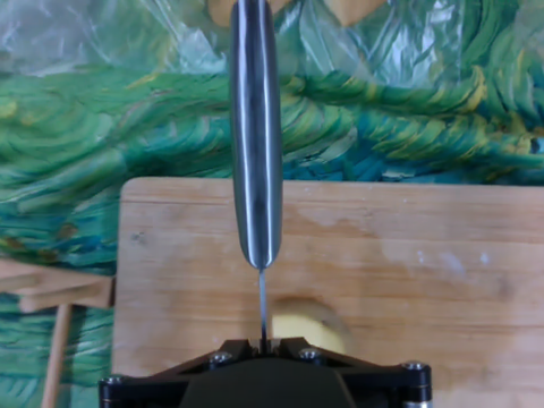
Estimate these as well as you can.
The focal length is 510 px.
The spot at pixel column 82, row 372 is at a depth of 36.5 centimetres.
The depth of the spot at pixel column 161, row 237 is 35.6 centimetres.
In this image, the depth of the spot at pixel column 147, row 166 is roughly 36.4 centimetres.
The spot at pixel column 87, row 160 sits 37.0 centimetres from the camera.
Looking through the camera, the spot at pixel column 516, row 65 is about 37.5 centimetres away.
